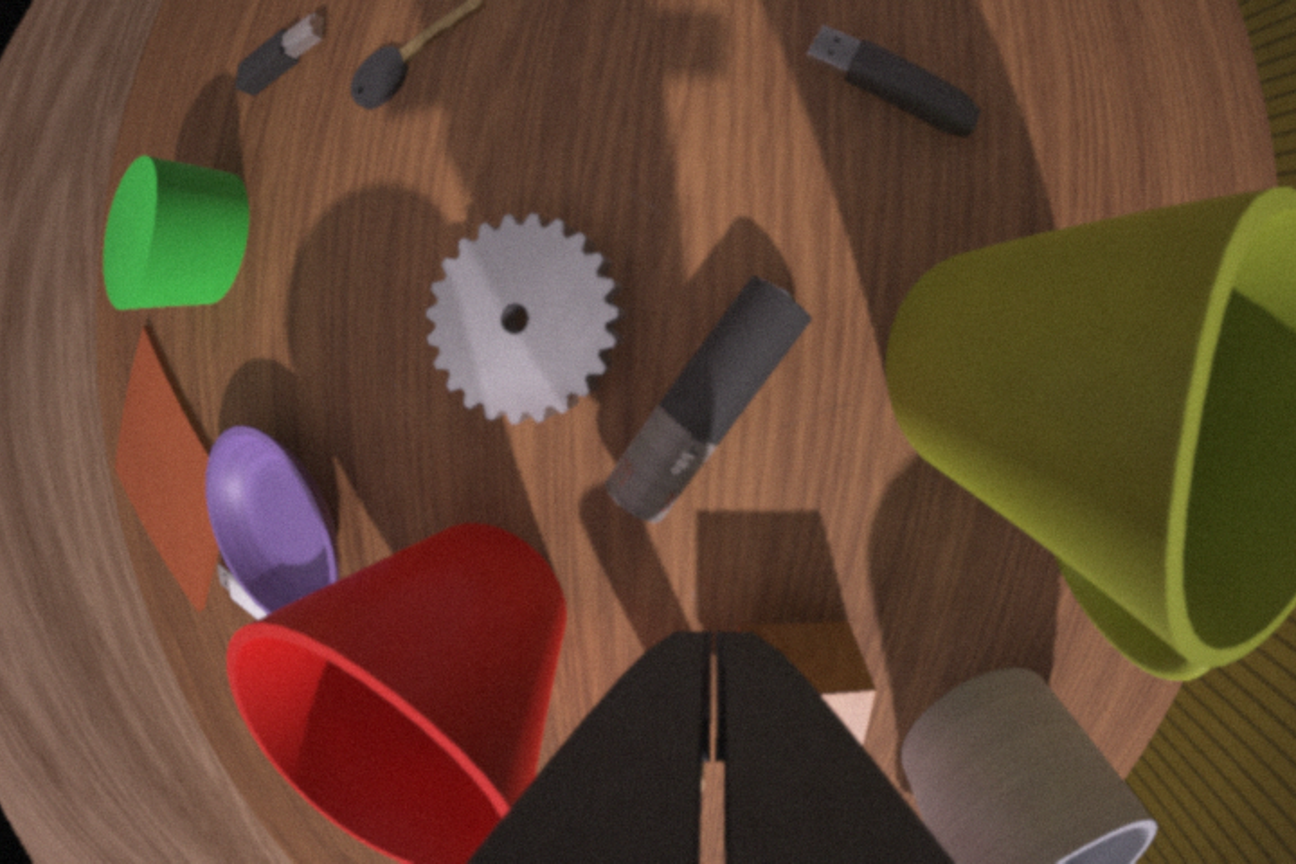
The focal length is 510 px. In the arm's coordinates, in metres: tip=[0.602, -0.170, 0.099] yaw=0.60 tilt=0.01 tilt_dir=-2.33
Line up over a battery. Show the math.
Battery: at (706, 398)
Spot straight below the gripper: (715, 570)
Offset right in the picture ~ -0.003 m
Offset up in the picture ~ 0.054 m
Picture right, in the arm's axes = (cos(yaw), sin(yaw)) = (cos(0.60), sin(0.60)) = (0.825, 0.565)
Picture up, in the arm's axes = (-sin(yaw), cos(yaw)) = (-0.565, 0.825)
Move = offset right * picture right + offset up * picture up = -0.003 * (0.825, 0.565) + 0.054 * (-0.565, 0.825) = (-0.033, 0.043) m
Goal = tip + move = (0.602, -0.170) + (-0.033, 0.043) = (0.569, -0.127) m
Distance to move = sqrt((-0.033)**2 + 0.043**2) = 0.054 m
Already lined up (within 0.02 m)? 0.054 >= 0.02, so no
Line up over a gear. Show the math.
Gear: at (551, 333)
Spot straight below the gripper: (715, 570)
Offset right in the picture ~ -0.042 m
Offset up in the picture ~ 0.069 m
Picture right, in the arm's axes = (cos(yaw), sin(yaw)) = (cos(0.60), sin(0.60)) = (0.825, 0.565)
Picture up, in the arm's axes = (-sin(yaw), cos(yaw)) = (-0.565, 0.825)
Move = offset right * picture right + offset up * picture up = -0.042 * (0.825, 0.565) + 0.069 * (-0.565, 0.825) = (-0.074, 0.033) m
Goal = tip + move = (0.602, -0.170) + (-0.074, 0.033) = (0.528, -0.137) m
Distance to move = sqrt((-0.074)**2 + 0.033**2) = 0.081 m
Already lined up (within 0.02 m)? 0.081 >= 0.02, so no
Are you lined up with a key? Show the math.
Key: at (395, 62)
Spot straight below the gripper: (715, 570)
Offset right in the picture ~ -0.106 m
Offset up in the picture ~ 0.164 m
Picture right, in the arm's axes = (cos(yaw), sin(yaw)) = (cos(0.60), sin(0.60)) = (0.825, 0.565)
Picture up, in the arm's axes = (-sin(yaw), cos(yaw)) = (-0.565, 0.825)
Move = offset right * picture right + offset up * picture up = -0.106 * (0.825, 0.565) + 0.164 * (-0.565, 0.825) = (-0.180, 0.075) m
Goal = tip + move = (0.602, -0.170) + (-0.180, 0.075) = (0.422, -0.095) m
Distance to move = sqrt((-0.180)**2 + 0.075**2) = 0.195 m
Lined up (within 0.02 m)? 0.195 >= 0.02, so no
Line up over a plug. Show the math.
Plug: at (895, 81)
Spot straight below the gripper: (715, 570)
Offset right in the picture ~ 0.046 m
Offset up in the picture ~ 0.141 m
Picture right, in the arm's axes = (cos(yaw), sin(yaw)) = (cos(0.60), sin(0.60)) = (0.825, 0.565)
Picture up, in the arm's axes = (-sin(yaw), cos(yaw)) = (-0.565, 0.825)
Move = offset right * picture right + offset up * picture up = 0.046 * (0.825, 0.565) + 0.141 * (-0.565, 0.825) = (-0.042, 0.142) m
Goal = tip + move = (0.602, -0.170) + (-0.042, 0.142) = (0.560, -0.028) m
Distance to move = sqrt((-0.042)**2 + 0.142**2) = 0.148 m
Already lined up (within 0.02 m)? 0.148 >= 0.02, so no
